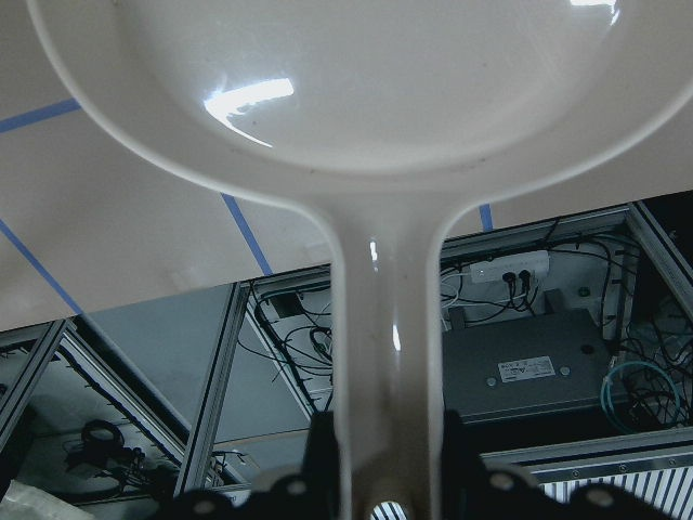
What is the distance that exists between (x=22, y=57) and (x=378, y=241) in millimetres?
392

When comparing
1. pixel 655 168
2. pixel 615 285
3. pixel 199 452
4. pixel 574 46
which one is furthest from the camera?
pixel 615 285

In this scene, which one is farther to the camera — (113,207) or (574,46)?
(113,207)

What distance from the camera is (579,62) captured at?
0.585 ft

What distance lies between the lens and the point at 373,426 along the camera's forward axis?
0.131 m

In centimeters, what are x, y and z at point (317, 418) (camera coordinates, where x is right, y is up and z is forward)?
(-0.8, -4.2, 13.5)

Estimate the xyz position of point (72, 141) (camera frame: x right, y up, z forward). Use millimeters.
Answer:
(-241, 105, 438)

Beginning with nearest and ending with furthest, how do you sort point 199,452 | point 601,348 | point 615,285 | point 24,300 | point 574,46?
point 574,46, point 24,300, point 199,452, point 601,348, point 615,285

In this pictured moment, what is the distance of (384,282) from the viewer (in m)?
0.140

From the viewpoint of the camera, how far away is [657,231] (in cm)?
123.9

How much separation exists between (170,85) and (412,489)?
15.6cm

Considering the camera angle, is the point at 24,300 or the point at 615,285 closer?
the point at 24,300

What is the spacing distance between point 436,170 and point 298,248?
1.123 ft

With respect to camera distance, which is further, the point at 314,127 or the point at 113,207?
the point at 113,207

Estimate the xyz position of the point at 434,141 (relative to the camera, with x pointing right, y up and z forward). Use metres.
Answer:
(0.033, 0.045, 0.189)

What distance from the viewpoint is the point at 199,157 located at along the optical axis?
163 mm

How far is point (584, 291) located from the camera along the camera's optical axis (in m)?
1.516

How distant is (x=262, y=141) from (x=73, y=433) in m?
2.209

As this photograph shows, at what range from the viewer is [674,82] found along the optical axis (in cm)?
14.9

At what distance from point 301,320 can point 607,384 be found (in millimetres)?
889

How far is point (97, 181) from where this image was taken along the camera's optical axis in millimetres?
464

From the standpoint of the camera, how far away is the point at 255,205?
0.480m

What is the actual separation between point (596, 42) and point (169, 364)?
74.90 inches
